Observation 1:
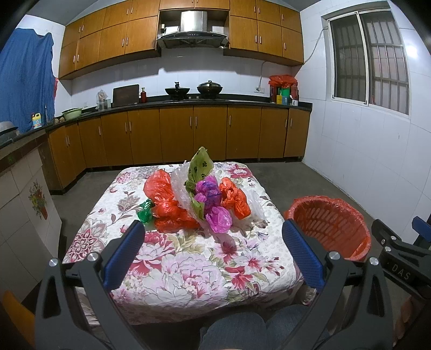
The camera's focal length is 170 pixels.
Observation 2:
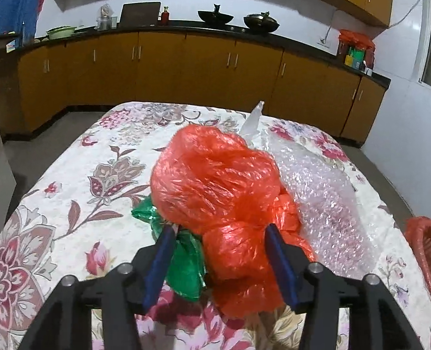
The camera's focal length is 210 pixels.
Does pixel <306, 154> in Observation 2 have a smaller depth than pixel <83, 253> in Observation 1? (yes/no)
Yes
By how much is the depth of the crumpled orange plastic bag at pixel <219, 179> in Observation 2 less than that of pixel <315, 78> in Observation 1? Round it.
5ft
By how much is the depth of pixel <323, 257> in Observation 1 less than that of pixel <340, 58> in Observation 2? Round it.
5ft
